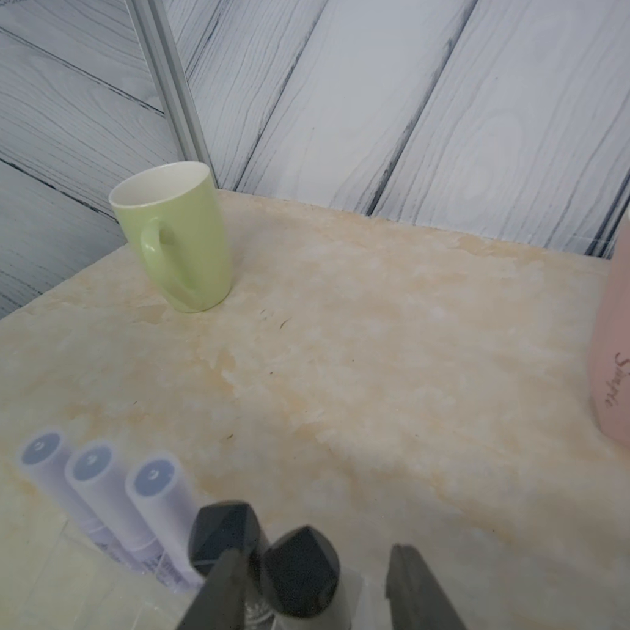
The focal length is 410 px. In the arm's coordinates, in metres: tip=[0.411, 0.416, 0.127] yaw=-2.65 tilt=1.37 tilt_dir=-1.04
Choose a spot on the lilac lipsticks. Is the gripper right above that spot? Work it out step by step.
Lilac lipsticks: at (94, 489)
Going straight down, the gripper lands at: (323, 572)
Offset right in the image ≈ -0.069 m
Offset up in the image ≈ 0.023 m
Image right, in the arm's axes = (cos(yaw), sin(yaw)) = (cos(-2.65), sin(-2.65)) = (-0.882, -0.472)
Image up, in the arm's axes = (-sin(yaw), cos(yaw)) = (0.472, -0.882)
Move = offset right · image right + offset up · image up = -0.069 · (-0.882, -0.472) + 0.023 · (0.472, -0.882) = (0.072, 0.012) m
Goal = tip + move = (0.411, 0.416) + (0.072, 0.012) = (0.483, 0.428) m
Length of the move = √(0.072² + 0.012²) = 0.073 m
Lined up (within 0.02 m)? 0.073 ≥ 0.02, so no
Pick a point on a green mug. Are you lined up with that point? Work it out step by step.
Green mug: at (186, 243)
Going straight down, the gripper lands at: (323, 572)
Offset right in the image ≈ -0.108 m
Offset up in the image ≈ 0.234 m
Image right, in the arm's axes = (cos(yaw), sin(yaw)) = (cos(-2.65), sin(-2.65)) = (-0.882, -0.472)
Image up, in the arm's axes = (-sin(yaw), cos(yaw)) = (0.472, -0.882)
Move = offset right · image right + offset up · image up = -0.108 · (-0.882, -0.472) + 0.234 · (0.472, -0.882) = (0.206, -0.155) m
Goal = tip + move = (0.411, 0.416) + (0.206, -0.155) = (0.617, 0.261) m
Length of the move = √(0.206² + (-0.155)²) = 0.258 m
Lined up (within 0.02 m)? 0.258 ≥ 0.02, so no
